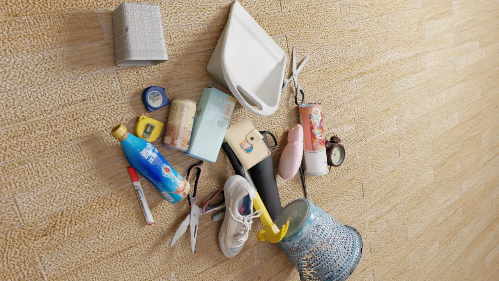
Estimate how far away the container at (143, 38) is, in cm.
74.1
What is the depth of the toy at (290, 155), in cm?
101.7
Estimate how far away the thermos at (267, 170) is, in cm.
98.7
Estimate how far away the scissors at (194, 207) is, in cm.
88.4
